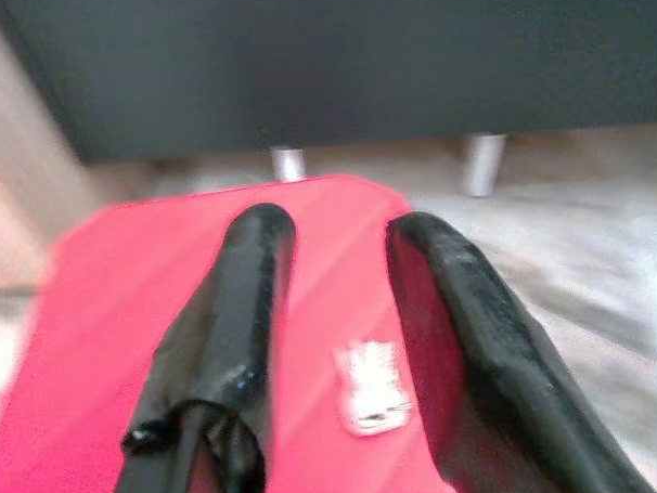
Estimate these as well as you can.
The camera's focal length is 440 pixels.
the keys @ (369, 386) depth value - 21.7 cm.
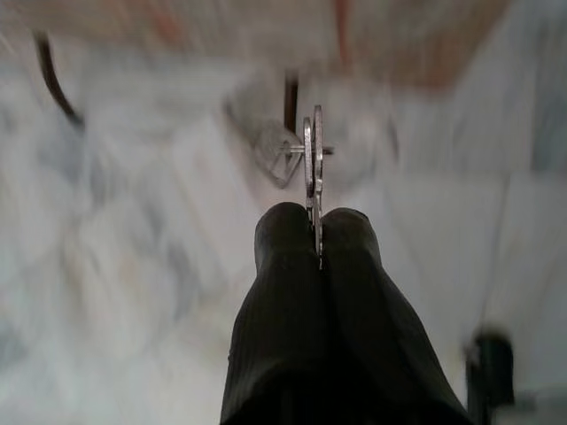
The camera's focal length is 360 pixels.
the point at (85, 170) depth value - 77.6 cm.
